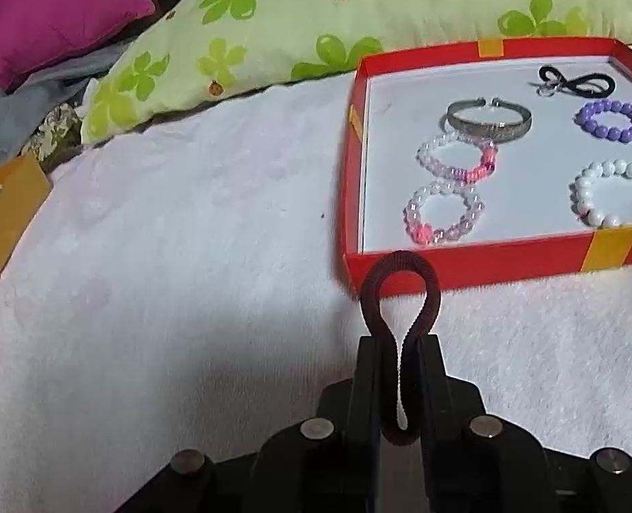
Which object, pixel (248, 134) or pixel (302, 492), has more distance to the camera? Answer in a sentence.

That would be pixel (248, 134).

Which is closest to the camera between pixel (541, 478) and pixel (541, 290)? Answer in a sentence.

Pixel (541, 478) is closest.

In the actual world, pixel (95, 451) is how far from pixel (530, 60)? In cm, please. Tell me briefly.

Roughly 46.1 centimetres in a straight line.

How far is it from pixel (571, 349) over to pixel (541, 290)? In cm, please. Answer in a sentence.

The distance is about 3.5 centimetres.

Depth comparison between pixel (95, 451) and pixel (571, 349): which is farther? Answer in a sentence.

I think pixel (95, 451).

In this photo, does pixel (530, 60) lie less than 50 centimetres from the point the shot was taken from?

Yes.

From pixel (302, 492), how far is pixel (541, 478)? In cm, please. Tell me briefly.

About 4.3 centimetres, straight-line.

